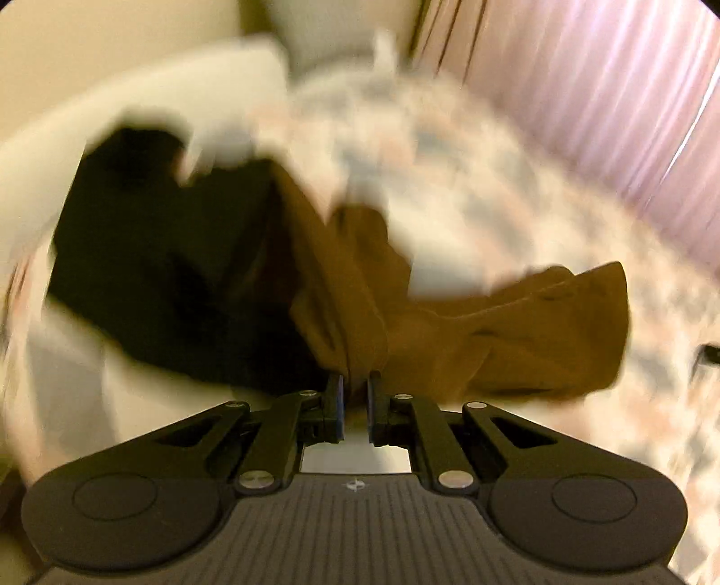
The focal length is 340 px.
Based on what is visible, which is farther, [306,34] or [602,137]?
[602,137]

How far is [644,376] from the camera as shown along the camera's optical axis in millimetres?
506

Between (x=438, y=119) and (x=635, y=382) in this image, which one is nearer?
(x=635, y=382)

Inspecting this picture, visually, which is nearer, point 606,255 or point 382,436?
point 382,436

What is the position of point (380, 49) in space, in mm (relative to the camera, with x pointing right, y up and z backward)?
(69, 910, -944)

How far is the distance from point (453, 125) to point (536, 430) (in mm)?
867

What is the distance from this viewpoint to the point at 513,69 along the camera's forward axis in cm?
125.1

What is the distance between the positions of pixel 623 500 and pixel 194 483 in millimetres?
86

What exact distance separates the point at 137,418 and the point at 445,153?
729mm

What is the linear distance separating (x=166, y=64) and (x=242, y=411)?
74.2cm

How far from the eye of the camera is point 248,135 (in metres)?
0.506

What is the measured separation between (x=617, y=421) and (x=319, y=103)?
863 millimetres

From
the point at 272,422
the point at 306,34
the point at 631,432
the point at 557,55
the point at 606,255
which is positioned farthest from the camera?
the point at 557,55

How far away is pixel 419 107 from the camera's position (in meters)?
0.774

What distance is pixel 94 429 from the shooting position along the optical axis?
221 millimetres

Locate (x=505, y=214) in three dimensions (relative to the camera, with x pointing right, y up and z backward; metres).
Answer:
(0.295, 0.192, -0.636)

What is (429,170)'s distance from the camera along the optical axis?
0.627m

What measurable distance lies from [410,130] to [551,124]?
119.7 centimetres

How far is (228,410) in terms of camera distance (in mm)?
90

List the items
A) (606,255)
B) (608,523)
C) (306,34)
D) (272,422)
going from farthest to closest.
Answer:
(606,255) → (306,34) → (272,422) → (608,523)

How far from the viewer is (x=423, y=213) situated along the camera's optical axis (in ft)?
1.615

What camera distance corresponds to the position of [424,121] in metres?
0.739

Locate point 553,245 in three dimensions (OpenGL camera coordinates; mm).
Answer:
(432, 142, -668)
